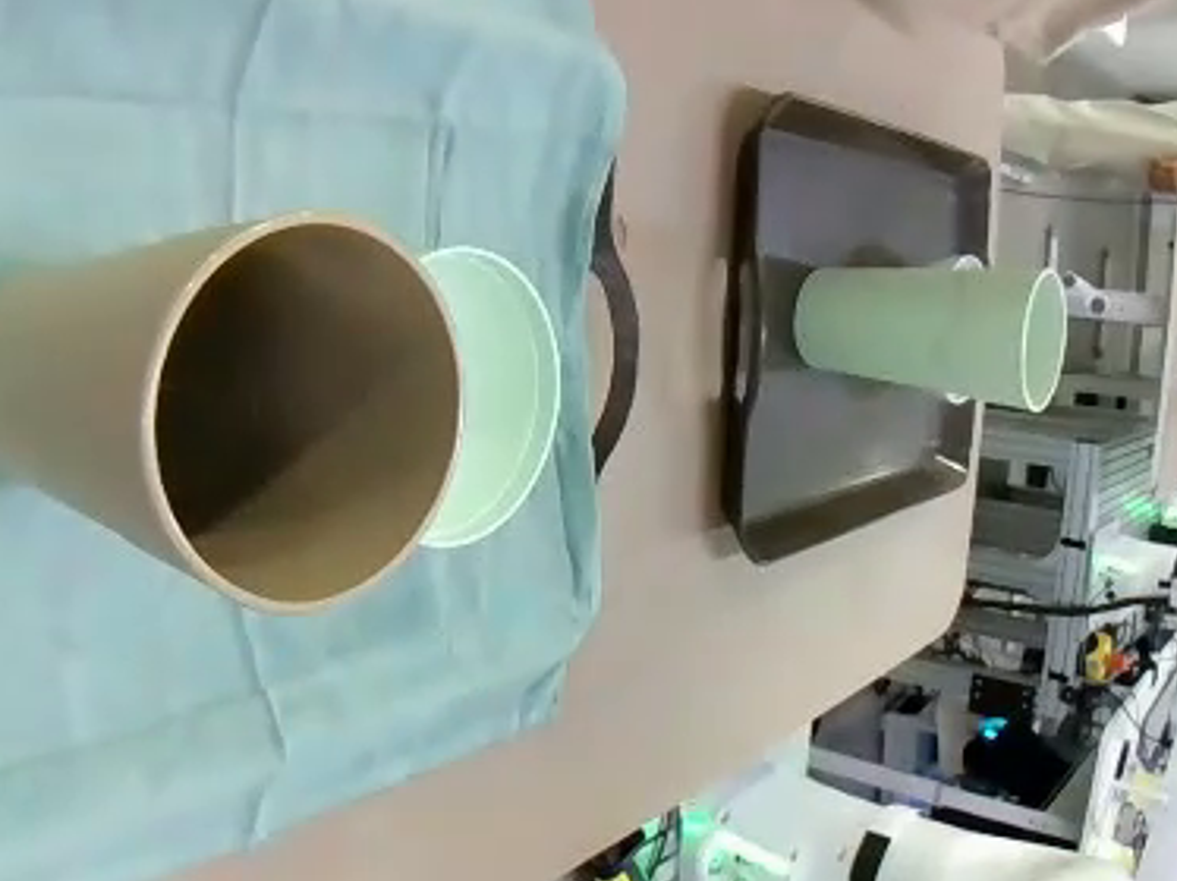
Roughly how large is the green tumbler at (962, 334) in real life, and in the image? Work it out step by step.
Actual size ≈ 17.5 cm
Opposite edges: (794, 320), (1063, 343)
Size in the image = √((1063 - 794)² + (343 - 320)²) = 270 px
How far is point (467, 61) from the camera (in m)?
0.437
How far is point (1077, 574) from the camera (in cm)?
233.4
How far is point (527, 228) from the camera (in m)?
0.497
